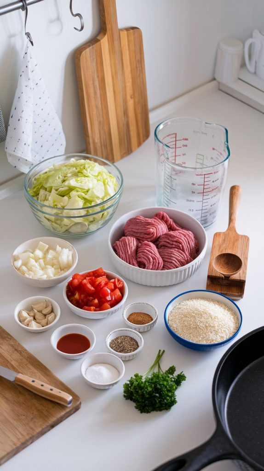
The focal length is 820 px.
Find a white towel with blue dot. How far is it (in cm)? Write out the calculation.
Position in the image: (32, 120)
Edges: (27, 41), (27, 171)
Span in pixels = 171 - 41 = 130 px
Physical span: about 26.6 cm
Depth = focal length * physical span / span in pixels = 820 * 26.6 / 130 = 167.8 cm
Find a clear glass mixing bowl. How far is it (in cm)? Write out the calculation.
Position in the image: (73, 215)
Edges: (25, 198), (117, 205)
Span in pixels = sqrt((117 - 25)^2 + (205 - 198)^2) = 92 px
Physical span: about 18.6 cm
Depth = focal length * physical span / span in pixels = 820 * 18.6 / 92 = 165.8 cm
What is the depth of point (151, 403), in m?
1.383
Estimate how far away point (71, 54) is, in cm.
172.9
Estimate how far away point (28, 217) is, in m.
1.748
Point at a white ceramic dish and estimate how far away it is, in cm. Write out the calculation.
Position in the image: (154, 274)
Edges: (109, 253), (206, 244)
Span in pixels = sqrt((206 - 109)^2 + (253 - 244)^2) = 97 px
Physical span: about 18.9 cm
Depth = focal length * physical span / span in pixels = 820 * 18.9 / 97 = 159.8 cm
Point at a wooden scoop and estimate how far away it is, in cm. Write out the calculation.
Position in the image: (228, 255)
Edges: (226, 294), (235, 185)
Span in pixels = sqrt((235 - 226)^2 + (294 - 185)^2) = 109 px
Physical span: about 21.3 cm
Depth = focal length * physical span / span in pixels = 820 * 21.3 / 109 = 160.2 cm
